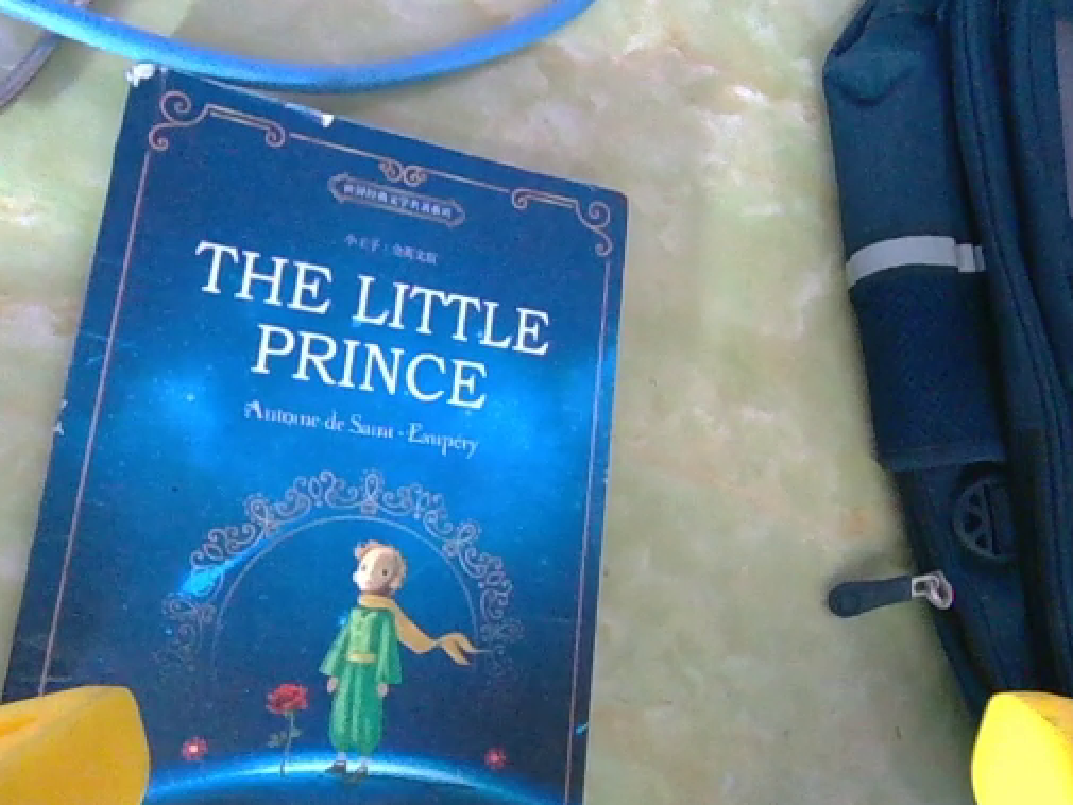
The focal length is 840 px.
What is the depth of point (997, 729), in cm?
9.0
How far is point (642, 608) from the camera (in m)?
0.270
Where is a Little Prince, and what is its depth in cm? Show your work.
Pixel: (358, 527)
Edges: (43, 493), (600, 533)
Apparent size = √((600 − 43)² + (533 − 493)²) = 558 px
Actual size ≈ 14.5 cm
Depth = focal length × actual size ÷ apparent size = 840 × 14.5 ÷ 558 = 21.8 cm
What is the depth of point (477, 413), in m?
0.239
